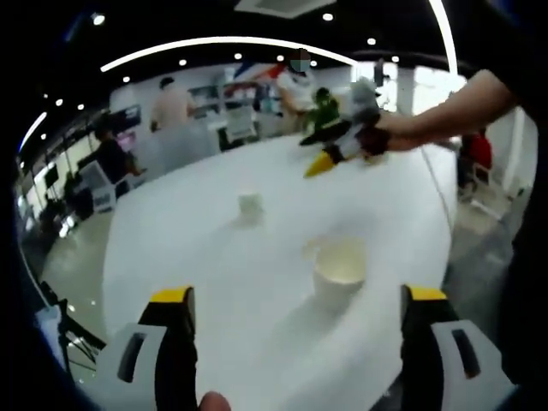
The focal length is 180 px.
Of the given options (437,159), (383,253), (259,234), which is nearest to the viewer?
(383,253)

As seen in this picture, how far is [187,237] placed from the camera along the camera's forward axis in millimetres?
416

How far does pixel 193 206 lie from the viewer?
1.768 feet

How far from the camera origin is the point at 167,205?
560 mm

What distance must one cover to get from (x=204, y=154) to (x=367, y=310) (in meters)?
1.122

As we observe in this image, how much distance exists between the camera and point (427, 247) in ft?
1.138

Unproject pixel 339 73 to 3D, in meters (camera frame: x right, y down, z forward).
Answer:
(1.463, -4.318, 4.402)

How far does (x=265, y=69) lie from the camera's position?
4.314 metres

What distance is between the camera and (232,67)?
3.750 m

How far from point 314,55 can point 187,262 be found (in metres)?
6.297

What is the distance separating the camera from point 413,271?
299mm

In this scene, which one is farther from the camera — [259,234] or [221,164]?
[221,164]

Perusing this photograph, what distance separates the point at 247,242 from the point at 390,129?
0.370 m

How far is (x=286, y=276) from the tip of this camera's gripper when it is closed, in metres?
0.211

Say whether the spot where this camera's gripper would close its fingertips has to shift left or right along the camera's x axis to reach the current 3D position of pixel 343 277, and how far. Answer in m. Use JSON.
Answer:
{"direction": "right", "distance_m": 0.060}

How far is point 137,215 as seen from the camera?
0.513 m

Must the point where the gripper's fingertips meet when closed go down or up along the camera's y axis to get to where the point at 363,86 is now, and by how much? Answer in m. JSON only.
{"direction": "up", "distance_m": 0.248}

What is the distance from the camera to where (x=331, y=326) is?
0.773ft

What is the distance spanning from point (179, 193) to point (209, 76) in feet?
16.027

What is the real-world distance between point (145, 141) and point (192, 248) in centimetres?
84.9

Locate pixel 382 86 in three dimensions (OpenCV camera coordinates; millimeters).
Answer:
(1021, -1423, 1539)

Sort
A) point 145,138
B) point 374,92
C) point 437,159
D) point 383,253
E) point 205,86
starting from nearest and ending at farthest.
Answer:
point 374,92 → point 383,253 → point 145,138 → point 437,159 → point 205,86

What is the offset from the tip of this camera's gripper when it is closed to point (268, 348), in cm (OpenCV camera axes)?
(-3.3, 15.2, 8.5)

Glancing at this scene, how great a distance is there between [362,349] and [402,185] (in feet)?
1.979

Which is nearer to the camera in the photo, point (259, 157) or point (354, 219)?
point (354, 219)

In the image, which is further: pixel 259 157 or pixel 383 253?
pixel 259 157

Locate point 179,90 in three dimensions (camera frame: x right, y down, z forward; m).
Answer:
(-1.365, -1.444, 1.511)
